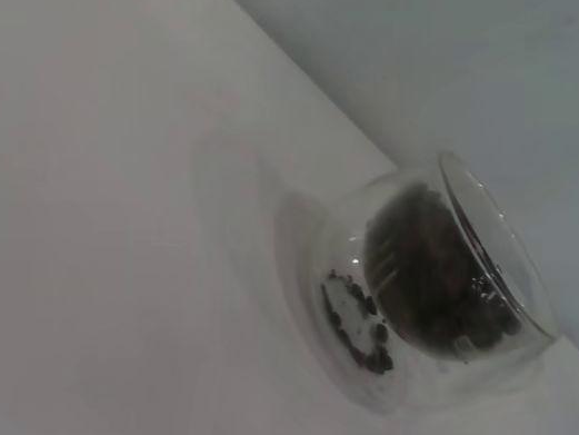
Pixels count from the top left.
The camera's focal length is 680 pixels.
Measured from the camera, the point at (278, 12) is 0.431 meters away.
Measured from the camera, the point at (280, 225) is 0.303 meters away.
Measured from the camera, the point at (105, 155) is 0.225 meters away.
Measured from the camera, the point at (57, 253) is 0.184 meters away.
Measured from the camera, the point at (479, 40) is 0.446 meters away.
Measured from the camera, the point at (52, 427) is 0.155 meters away.
